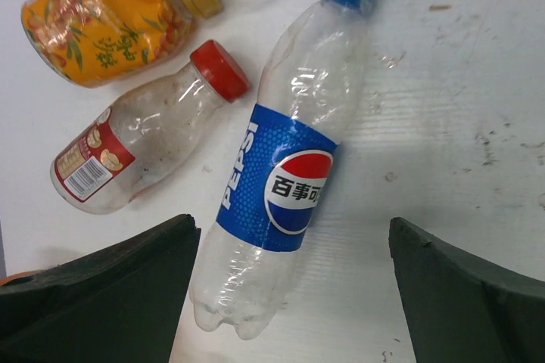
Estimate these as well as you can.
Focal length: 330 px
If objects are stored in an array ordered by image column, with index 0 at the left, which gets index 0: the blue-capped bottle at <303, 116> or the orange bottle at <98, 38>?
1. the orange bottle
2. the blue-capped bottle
1.
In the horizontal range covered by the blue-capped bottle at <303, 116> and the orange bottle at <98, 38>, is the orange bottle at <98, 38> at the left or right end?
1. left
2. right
1.
